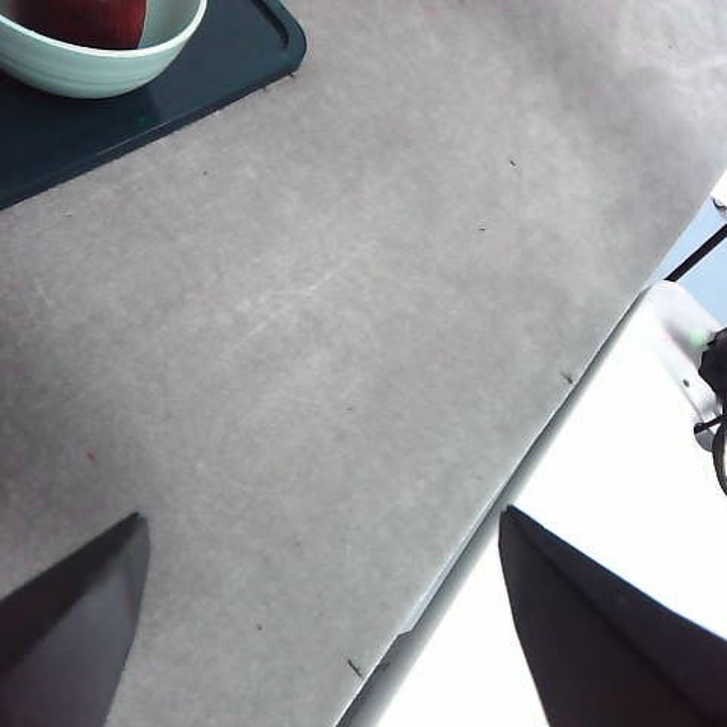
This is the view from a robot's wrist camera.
Moving straight along its axis, the tool tip reaches the level of the bowl at (64, 68) after 8.3 in.
The bowl at (64, 68) lies to the gripper's left.
Aligning the fingers with the bowl at (64, 68), as seen in the wrist camera, takes a vertical move of 3.4 in up.
